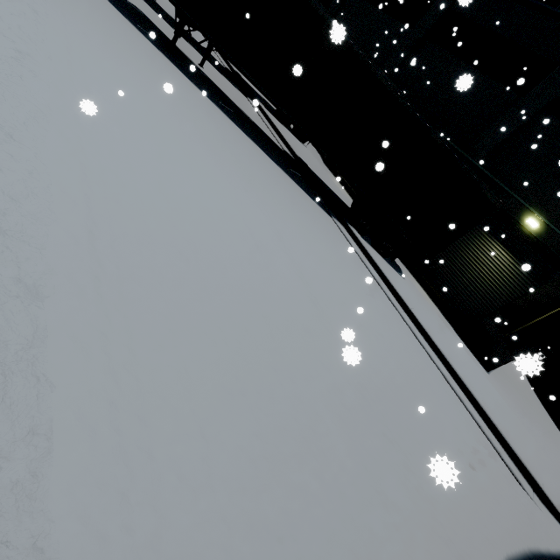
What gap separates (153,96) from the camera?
22.2ft

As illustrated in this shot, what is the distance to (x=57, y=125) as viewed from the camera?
3.88m

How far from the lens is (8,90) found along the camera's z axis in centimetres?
355

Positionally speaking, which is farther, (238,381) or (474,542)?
(474,542)

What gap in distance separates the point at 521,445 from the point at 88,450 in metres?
10.0

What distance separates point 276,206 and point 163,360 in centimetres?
560

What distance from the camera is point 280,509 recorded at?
2.58 m

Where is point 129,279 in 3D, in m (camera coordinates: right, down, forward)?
(-1.65, 0.00, 3.09)

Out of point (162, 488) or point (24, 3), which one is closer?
point (162, 488)

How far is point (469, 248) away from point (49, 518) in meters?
16.2

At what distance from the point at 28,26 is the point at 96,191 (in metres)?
4.04

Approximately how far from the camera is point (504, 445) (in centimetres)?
702

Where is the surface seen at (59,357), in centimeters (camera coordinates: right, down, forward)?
(-173, 61, 221)

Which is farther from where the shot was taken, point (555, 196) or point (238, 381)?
point (555, 196)

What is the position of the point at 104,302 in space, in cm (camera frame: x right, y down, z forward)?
(-171, 22, 272)

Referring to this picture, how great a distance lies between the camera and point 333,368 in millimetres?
4512

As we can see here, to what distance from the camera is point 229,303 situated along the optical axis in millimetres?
3889

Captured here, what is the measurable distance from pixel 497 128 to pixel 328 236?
433 inches

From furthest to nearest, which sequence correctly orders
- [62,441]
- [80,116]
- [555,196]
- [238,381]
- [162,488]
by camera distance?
[555,196] > [80,116] > [238,381] > [162,488] > [62,441]

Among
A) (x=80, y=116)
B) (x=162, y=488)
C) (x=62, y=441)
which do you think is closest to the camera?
(x=62, y=441)

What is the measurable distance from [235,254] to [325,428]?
2.93 metres

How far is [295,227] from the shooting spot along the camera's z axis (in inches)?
294

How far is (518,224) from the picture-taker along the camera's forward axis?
12.6 meters
